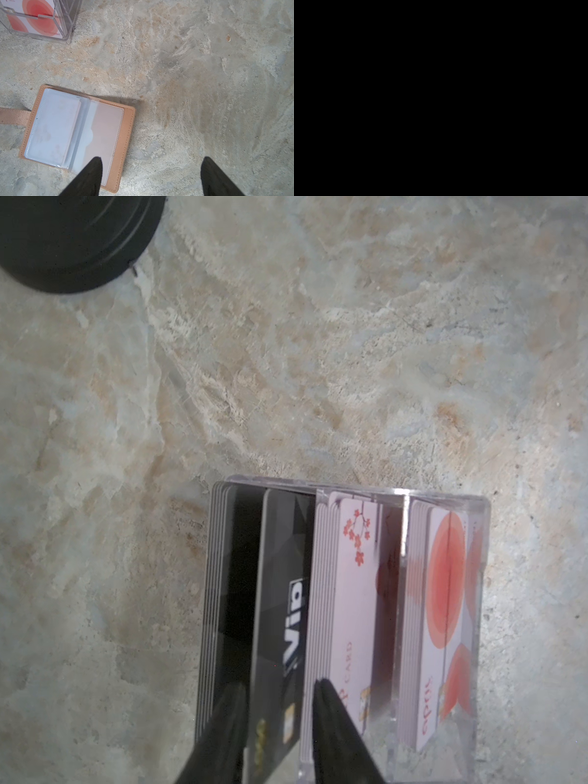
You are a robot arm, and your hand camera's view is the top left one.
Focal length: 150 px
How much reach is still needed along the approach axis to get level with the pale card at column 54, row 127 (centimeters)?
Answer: 10.4
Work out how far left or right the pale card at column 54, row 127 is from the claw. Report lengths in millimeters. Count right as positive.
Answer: -146
